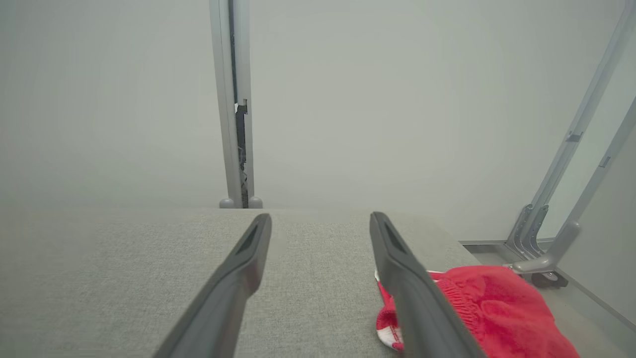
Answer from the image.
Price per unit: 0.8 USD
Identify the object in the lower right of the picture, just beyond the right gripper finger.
It is a bunched-up piece of red fabric with some white trim.

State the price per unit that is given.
The price per unit is 0.8 USD.

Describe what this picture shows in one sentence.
Two gripper fingers reach over a gray speckled surface with a crumpled red cloth item on the right, surrounded by pale panels and gray metal posts.

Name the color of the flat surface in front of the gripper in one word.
Gray

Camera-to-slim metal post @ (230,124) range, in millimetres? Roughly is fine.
Around 614 millimetres.

